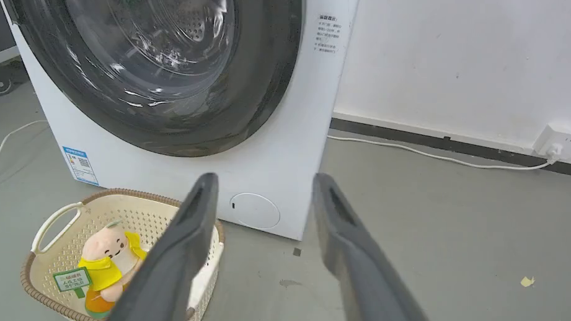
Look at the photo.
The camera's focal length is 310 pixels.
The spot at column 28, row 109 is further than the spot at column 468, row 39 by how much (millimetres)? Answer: 183
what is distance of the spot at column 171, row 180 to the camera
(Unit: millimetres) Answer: 655
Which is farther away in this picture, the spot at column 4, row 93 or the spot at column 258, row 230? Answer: spot at column 4, row 93
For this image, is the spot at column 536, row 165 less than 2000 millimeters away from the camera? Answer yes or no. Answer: yes
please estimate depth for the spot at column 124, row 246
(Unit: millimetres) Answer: 506
